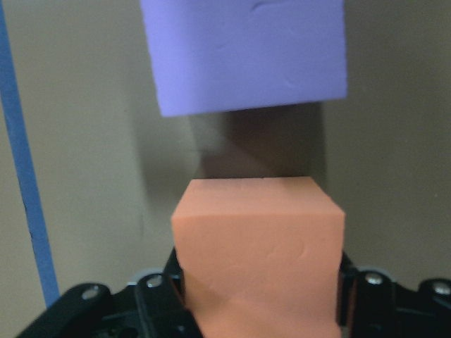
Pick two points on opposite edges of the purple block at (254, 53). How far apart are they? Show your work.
Physical size ≈ 6.0 cm
Opposite edges: (151, 58), (344, 50)
Size in the image = sqrt((344 - 151)^2 + (58 - 50)^2) = 193 px
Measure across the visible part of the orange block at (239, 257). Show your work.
Physical size ≈ 5.9 cm
Opposite edges: (178, 257), (340, 257)
Size in the image = 340 - 178 = 162 px
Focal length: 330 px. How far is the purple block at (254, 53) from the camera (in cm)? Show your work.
Depth = focal length * physical size / size in the image = 330 * 6.0 / 193 = 10.3 cm
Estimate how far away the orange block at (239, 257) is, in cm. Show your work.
Depth = focal length * physical size / size in the image = 330 * 5.9 / 162 = 12.0 cm
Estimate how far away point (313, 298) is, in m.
0.12
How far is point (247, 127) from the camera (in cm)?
16.3
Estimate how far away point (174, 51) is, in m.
0.10
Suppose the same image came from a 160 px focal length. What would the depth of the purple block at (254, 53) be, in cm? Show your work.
Depth = focal length * physical size / size in the image = 160 * 6.0 / 193 = 5.0 cm
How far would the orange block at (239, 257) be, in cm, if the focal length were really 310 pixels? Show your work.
Depth = focal length * physical size / size in the image = 310 * 5.9 / 162 = 11.3 cm
